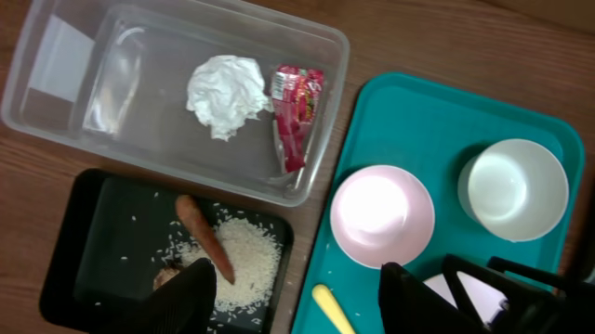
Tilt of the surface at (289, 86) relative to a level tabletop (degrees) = 20°
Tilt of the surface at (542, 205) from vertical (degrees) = 27°
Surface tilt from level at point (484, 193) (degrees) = 4°
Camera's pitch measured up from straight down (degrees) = 3°
